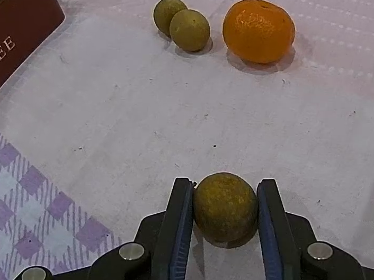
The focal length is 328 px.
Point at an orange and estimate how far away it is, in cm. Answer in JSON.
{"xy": [259, 31], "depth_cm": 16.4}
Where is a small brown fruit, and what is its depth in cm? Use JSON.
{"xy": [225, 209], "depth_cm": 10.6}
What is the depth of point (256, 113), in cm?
16.1
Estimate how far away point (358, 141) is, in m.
0.14
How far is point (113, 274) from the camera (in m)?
0.07
